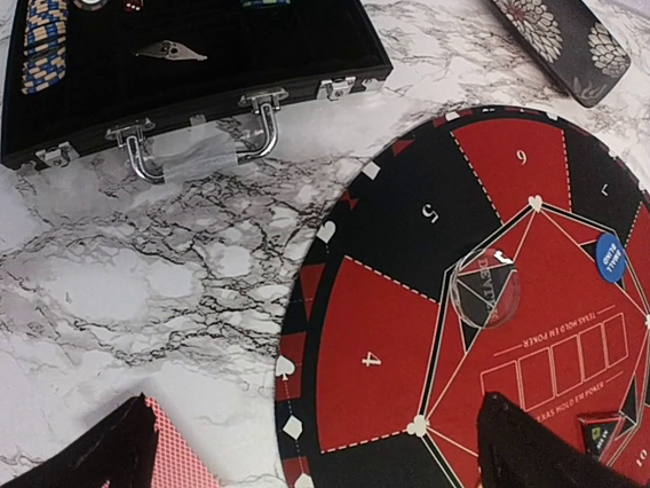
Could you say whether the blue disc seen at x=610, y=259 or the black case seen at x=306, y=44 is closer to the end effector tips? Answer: the black case
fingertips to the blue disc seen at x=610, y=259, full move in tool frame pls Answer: 0.289 m to the right; 0.071 m down; 0.194 m forward
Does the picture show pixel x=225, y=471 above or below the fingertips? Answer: below
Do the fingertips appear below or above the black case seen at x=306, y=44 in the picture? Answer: below
